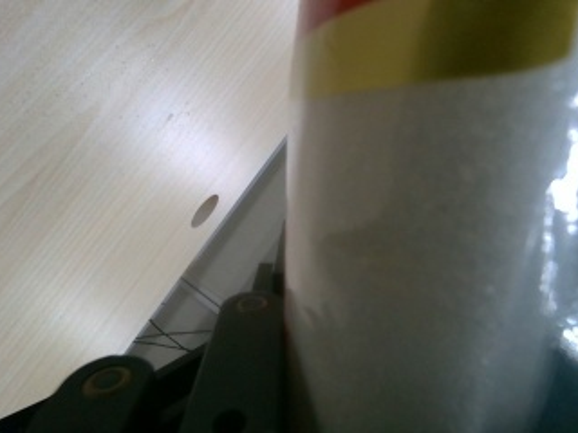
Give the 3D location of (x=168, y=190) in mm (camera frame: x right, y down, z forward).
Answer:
(-111, -24, 375)

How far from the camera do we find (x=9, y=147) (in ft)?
0.689

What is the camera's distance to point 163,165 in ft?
1.125

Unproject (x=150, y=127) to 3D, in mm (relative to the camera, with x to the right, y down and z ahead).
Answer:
(-101, -66, 298)

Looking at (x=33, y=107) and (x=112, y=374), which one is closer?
(x=112, y=374)

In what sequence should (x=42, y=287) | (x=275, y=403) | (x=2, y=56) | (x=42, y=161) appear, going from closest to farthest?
(x=275, y=403) → (x=2, y=56) → (x=42, y=161) → (x=42, y=287)

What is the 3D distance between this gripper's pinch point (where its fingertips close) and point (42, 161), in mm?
203

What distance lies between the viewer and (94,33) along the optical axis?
0.692 feet

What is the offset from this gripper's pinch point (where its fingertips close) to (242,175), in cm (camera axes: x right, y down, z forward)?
(-7.4, -5.8, 39.1)

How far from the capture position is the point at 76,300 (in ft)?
1.180

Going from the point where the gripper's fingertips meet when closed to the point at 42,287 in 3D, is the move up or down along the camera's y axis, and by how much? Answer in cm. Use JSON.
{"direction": "down", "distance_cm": 4.8}

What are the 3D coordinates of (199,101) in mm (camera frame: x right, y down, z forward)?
(-72, -94, 328)

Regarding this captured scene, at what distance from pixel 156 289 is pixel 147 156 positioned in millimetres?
227

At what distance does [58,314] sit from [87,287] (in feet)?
0.099

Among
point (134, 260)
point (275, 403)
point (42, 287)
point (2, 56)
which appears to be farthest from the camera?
point (134, 260)

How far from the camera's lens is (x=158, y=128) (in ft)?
1.008

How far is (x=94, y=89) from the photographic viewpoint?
0.235 metres

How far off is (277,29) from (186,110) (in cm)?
11.1

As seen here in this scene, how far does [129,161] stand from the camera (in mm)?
301

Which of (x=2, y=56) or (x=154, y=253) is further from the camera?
(x=154, y=253)

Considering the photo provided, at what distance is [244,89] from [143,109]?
119 mm

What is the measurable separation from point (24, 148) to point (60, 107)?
0.094ft

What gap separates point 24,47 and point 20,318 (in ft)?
0.708

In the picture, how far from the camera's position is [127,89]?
10.09 inches

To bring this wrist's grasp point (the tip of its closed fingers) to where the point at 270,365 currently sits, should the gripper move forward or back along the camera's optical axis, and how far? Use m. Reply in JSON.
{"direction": "back", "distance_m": 0.047}

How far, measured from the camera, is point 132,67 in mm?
249
